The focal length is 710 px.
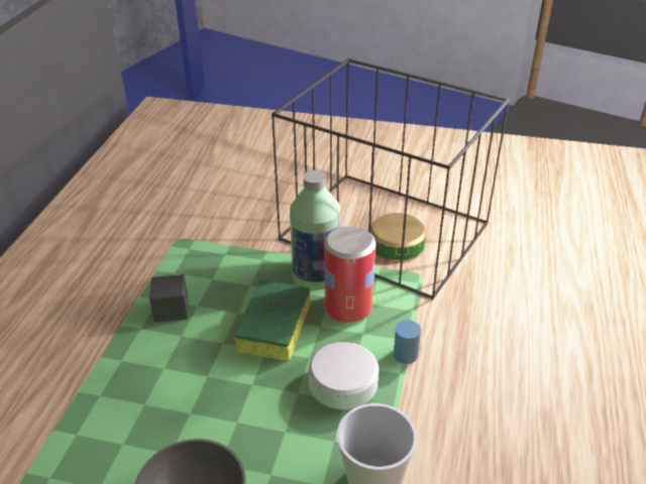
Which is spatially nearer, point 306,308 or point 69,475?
point 69,475

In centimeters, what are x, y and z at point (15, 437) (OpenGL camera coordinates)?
(-35.7, -22.7, -82.9)

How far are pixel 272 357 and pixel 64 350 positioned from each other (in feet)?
0.90

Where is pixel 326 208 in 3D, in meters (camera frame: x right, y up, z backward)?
(0.005, 0.045, -0.953)

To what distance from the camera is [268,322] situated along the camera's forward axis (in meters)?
0.93

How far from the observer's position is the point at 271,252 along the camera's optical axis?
1092 mm

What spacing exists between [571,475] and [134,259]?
672 millimetres

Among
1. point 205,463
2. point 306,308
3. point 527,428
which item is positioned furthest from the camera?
point 306,308

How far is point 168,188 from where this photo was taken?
1.23 meters

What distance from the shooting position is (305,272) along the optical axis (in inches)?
39.68

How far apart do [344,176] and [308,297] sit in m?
0.33

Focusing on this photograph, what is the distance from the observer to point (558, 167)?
4.188ft

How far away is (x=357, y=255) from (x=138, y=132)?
0.67 meters

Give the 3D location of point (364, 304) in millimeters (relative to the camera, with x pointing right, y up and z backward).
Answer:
(56, -83, -954)

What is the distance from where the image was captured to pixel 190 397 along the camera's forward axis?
873 mm

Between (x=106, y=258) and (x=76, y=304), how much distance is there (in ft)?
0.33

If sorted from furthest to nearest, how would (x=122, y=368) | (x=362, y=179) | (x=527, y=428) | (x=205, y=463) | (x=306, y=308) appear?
(x=362, y=179) > (x=306, y=308) > (x=122, y=368) > (x=527, y=428) > (x=205, y=463)

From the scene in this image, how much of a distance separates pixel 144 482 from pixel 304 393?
217 millimetres

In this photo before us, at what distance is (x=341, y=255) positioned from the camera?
2.944ft

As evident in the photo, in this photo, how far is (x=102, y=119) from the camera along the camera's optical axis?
1444 mm

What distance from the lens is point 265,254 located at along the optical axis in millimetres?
1088

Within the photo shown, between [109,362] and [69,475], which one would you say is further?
[109,362]

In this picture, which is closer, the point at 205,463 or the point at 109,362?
the point at 205,463
